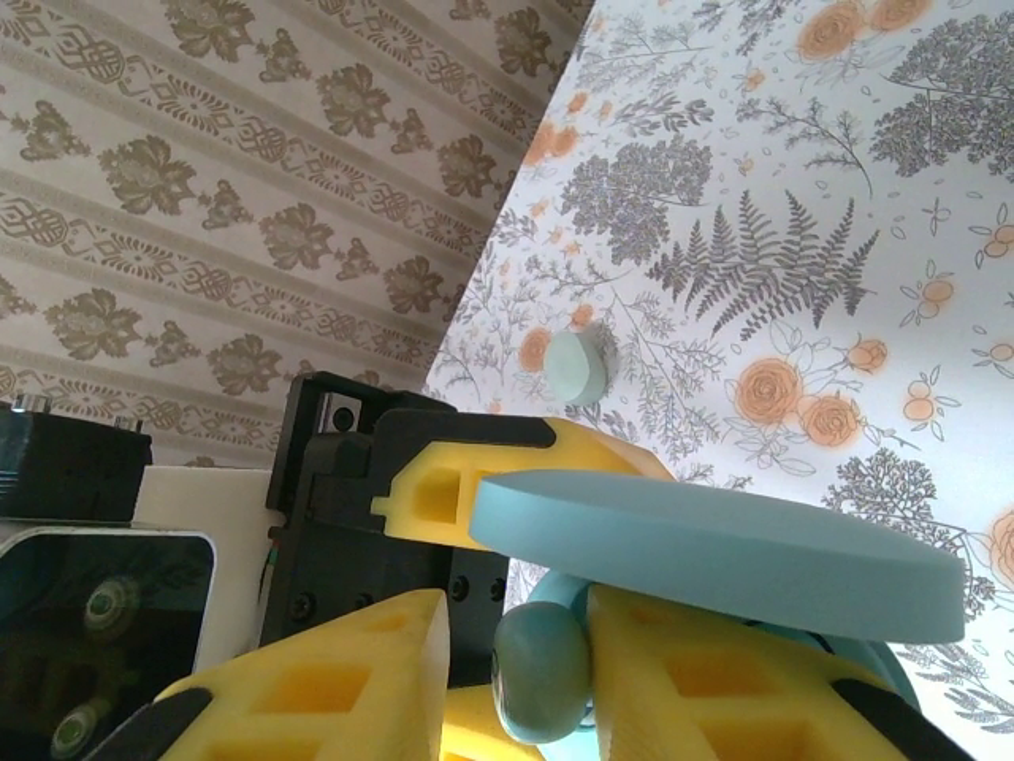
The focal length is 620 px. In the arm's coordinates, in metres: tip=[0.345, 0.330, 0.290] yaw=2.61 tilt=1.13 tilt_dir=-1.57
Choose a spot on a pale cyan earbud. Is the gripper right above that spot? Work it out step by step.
Pale cyan earbud: pixel (539, 669)
Where the gripper would land: (519, 615)
Error right in the picture ≈ 0.008 m
Error up in the picture ≈ -0.008 m
Picture right, in the arm's axes = (cos(yaw), sin(yaw)) = (cos(2.61), sin(2.61)) = (-0.862, 0.507)
Picture up, in the arm's axes = (-sin(yaw), cos(yaw)) = (-0.507, -0.862)
Move = error right × picture right + error up × picture up = 0.008 × (-0.862, 0.507) + (-0.008) × (-0.507, -0.862) = (-0.003, 0.011) m
New position = tip + move = (0.345, 0.330) + (-0.003, 0.011) = (0.342, 0.341) m
Length of the move = √((-0.003)² + 0.011²) = 0.011 m
Lined up (within 0.02 m)? 0.011 < 0.02, so yes
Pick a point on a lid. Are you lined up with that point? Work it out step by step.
Lid: pixel (713, 547)
Where the gripper would land: (519, 615)
Error right in the picture ≈ 0.040 m
Error up in the picture ≈ 0.003 m
Picture right, in the arm's axes = (cos(yaw), sin(yaw)) = (cos(2.61), sin(2.61)) = (-0.862, 0.507)
Picture up, in the arm's axes = (-sin(yaw), cos(yaw)) = (-0.507, -0.862)
Move = error right × picture right + error up × picture up = 0.040 × (-0.862, 0.507) + 0.003 × (-0.507, -0.862) = (-0.036, 0.018) m
New position = tip + move = (0.345, 0.330) + (-0.036, 0.018) = (0.309, 0.348) m
Length of the move = √((-0.036)² + 0.018²) = 0.040 m
Lined up (within 0.02 m)? 0.040 ≥ 0.02, so no
